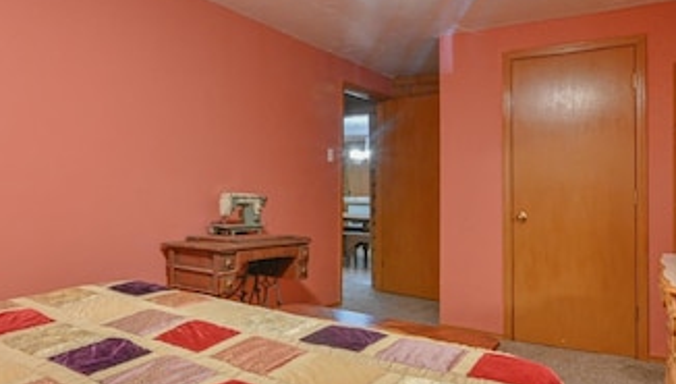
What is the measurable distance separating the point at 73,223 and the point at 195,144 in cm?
92

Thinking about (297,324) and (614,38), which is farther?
(614,38)

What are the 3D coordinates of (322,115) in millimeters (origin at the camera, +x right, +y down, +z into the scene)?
(-136, -621, 4328)

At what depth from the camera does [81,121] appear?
8.38 ft

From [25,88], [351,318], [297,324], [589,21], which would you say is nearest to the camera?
[297,324]

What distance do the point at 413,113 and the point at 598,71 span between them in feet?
6.70

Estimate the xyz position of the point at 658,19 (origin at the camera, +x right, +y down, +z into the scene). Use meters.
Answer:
(2.03, -1.07, 3.35)

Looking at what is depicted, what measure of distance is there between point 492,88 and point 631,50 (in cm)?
89

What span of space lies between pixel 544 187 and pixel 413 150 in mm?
1829

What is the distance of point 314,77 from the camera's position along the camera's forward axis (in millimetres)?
4251

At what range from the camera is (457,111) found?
3.93 m

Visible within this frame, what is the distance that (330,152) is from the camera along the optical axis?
4396 millimetres

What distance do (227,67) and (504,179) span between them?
2.12 m

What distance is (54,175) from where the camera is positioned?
2.43 meters

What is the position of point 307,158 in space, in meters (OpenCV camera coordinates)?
(-0.25, -0.25, 4.12)

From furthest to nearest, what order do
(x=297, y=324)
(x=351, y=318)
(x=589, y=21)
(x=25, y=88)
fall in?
(x=589, y=21) → (x=351, y=318) → (x=25, y=88) → (x=297, y=324)

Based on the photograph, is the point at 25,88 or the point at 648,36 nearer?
the point at 25,88

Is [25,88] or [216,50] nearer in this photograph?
[25,88]

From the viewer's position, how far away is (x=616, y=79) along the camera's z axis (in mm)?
3429

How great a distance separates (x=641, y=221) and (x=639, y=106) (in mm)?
737

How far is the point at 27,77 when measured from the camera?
2.36 m

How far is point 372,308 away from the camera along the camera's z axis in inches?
183

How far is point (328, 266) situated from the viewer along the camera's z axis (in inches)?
168
